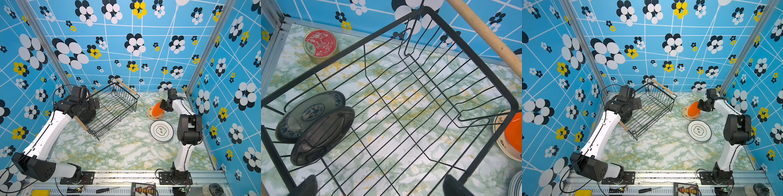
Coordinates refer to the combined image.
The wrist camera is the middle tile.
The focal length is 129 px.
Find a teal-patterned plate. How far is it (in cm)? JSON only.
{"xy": [308, 116], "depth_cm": 28.1}
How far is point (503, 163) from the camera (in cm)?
40.1
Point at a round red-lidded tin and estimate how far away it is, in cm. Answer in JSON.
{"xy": [320, 44], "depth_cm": 38.4}
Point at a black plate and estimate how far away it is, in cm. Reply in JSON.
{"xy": [322, 135], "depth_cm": 27.9}
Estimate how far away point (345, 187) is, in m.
0.325
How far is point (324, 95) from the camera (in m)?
0.267
